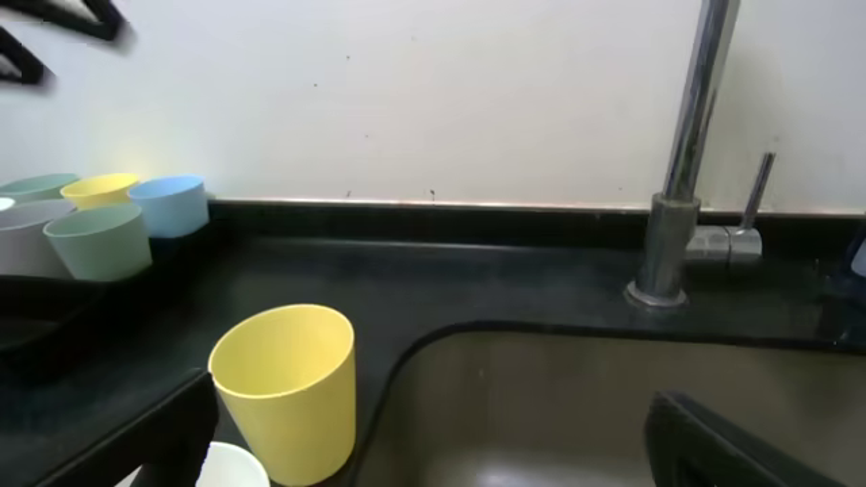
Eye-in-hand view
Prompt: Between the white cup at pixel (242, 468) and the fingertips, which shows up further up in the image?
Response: The fingertips

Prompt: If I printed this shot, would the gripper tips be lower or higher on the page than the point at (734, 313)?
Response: Lower

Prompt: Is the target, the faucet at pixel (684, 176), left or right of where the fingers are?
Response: Right

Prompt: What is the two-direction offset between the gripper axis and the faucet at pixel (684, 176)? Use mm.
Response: 203 mm right, 46 mm down

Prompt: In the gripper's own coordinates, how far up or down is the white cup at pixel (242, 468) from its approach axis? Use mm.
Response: 155 mm down

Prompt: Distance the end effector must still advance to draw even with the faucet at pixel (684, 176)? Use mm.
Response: 278 mm

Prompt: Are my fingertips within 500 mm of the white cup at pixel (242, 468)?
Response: Yes

